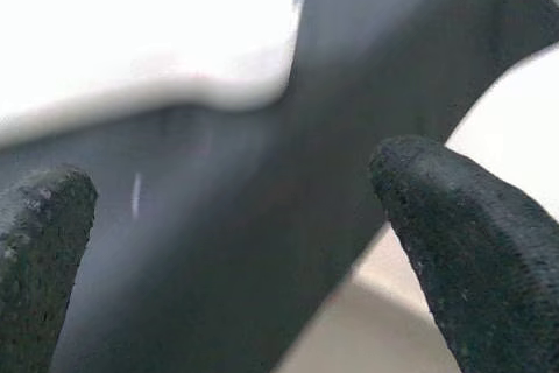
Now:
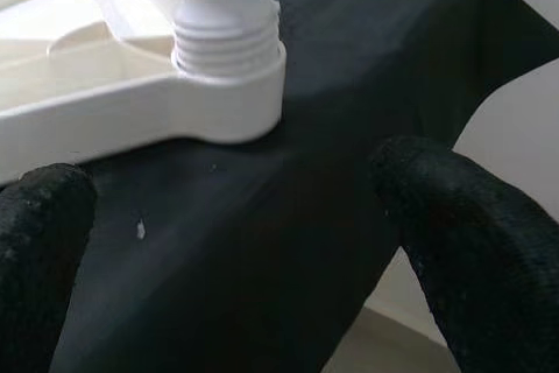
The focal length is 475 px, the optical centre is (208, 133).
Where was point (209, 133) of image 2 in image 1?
[212, 100]
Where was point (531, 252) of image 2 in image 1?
on the gripper
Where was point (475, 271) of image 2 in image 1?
on the gripper
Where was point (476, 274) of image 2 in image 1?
on the gripper
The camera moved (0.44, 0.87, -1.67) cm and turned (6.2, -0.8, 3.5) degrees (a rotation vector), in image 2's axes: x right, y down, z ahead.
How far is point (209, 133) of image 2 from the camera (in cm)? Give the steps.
Same point in image 1: (212, 100)
Lens distortion: small
Without the rotation = (212, 100) rotated by (-6.2, 0.8, -3.5) degrees = (218, 151)
Parallax in y = 151 - 133 = 18 px
Pixels from centre = 151 - 133 = 18 px
Depth = (focal length * move down - pixels from centre * move ahead) / parallax = (475 * 0.87 - 18 * (-1.67)) / 18 = (413.25 - (-30.06)) / 18 = 443.31 / 18 = 24.6 cm
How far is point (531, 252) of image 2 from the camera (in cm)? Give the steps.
Same point in image 1: it moves with the camera, so can't triangulate
Depth ≈ 6.1 cm
